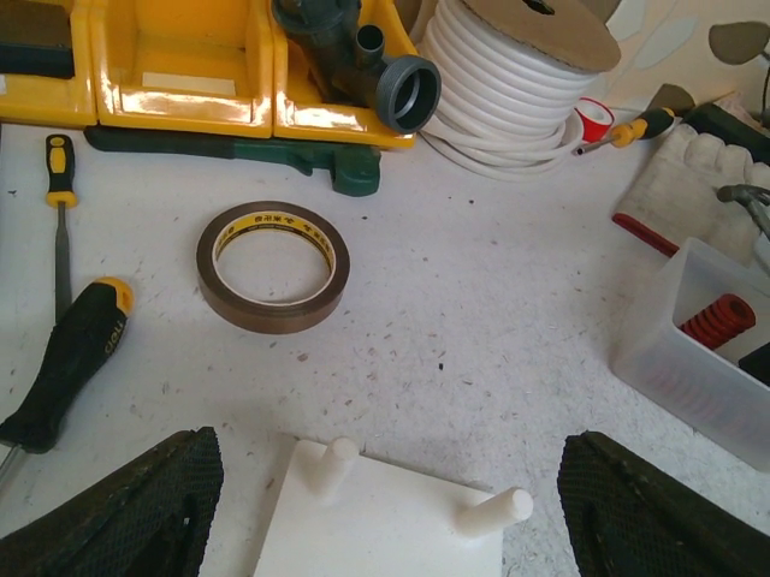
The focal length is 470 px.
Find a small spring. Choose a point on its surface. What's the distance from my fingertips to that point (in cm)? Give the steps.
Where the fingertips would meet: pixel (396, 459), depth ≈ 9.5 cm
Small spring: pixel (728, 315), depth ≈ 34.2 cm
Ahead = object depth − fingertip depth = 34.2 − 9.5 = 24.7 cm
Right of the fingertips ≈ 24.7 cm
Down from the fingertips ≈ -1.8 cm
Distance = √(ahead² + right² + down²) = √(24.7² + 24.7² + (-1.8)²) = 35.0 cm
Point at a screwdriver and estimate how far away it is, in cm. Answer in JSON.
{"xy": [656, 120], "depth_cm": 56.4}
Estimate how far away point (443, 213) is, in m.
0.41
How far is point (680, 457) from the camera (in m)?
0.33
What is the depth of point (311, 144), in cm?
38.2
